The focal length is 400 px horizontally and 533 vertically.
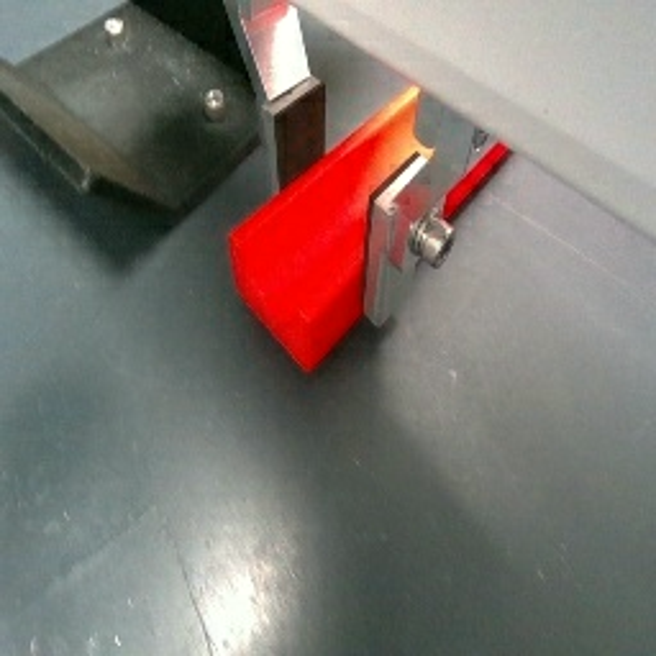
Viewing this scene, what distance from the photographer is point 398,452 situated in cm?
13.1

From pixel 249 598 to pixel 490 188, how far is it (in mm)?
164

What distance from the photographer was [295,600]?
0.365ft

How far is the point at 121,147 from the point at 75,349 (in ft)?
0.247

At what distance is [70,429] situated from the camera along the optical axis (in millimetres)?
129

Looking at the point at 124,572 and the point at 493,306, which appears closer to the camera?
the point at 124,572

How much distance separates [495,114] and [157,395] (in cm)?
11.8

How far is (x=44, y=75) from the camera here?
0.196 meters

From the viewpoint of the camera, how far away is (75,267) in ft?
0.513

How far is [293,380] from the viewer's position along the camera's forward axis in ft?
0.460

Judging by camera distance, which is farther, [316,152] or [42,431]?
[316,152]

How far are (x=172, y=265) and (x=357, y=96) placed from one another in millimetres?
121

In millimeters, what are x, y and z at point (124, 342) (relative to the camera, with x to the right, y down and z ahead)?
(-71, 4, 144)

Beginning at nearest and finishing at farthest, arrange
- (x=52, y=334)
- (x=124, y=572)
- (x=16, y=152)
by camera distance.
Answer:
1. (x=124, y=572)
2. (x=52, y=334)
3. (x=16, y=152)

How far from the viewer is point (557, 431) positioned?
0.136m

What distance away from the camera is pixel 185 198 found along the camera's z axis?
16.6 cm

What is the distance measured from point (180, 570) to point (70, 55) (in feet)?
0.668

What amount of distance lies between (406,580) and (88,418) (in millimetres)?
107

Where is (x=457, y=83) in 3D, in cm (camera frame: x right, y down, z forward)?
(2.4, -3.2, 6.9)

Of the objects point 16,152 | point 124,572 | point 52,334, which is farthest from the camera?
point 16,152

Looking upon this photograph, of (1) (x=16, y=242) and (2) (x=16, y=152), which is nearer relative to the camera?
(1) (x=16, y=242)

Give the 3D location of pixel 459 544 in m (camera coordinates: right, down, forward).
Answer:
(0.042, 0.049, 0.120)

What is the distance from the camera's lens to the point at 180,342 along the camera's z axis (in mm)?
145
